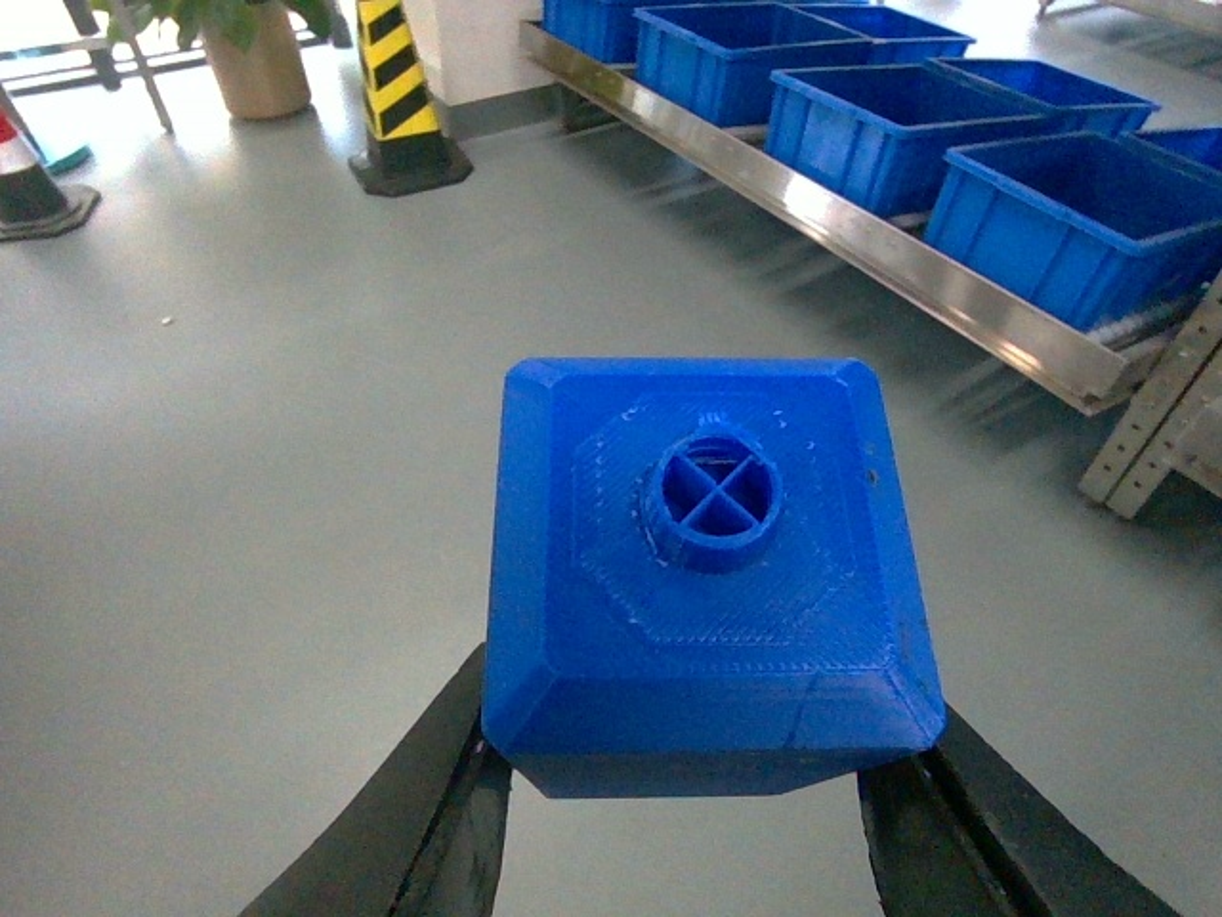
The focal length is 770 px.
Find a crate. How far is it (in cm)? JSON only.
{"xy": [871, 132], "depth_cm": 141.8}
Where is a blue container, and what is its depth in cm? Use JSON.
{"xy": [711, 631], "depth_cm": 7.2}
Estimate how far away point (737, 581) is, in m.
0.07
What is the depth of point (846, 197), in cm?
151.1
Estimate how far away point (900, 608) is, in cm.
7.5
